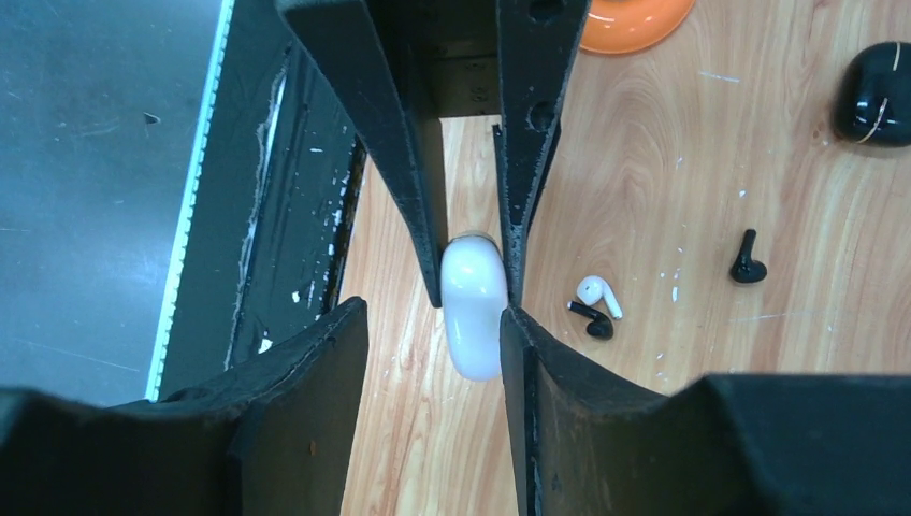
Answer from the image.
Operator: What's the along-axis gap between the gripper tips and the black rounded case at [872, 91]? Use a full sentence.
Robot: For the fingertips to be even with the black rounded case at [872, 91], the arm must advance 5.4 inches.
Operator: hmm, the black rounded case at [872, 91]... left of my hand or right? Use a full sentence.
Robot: Compared with the jaws, the black rounded case at [872, 91] is off to the right.
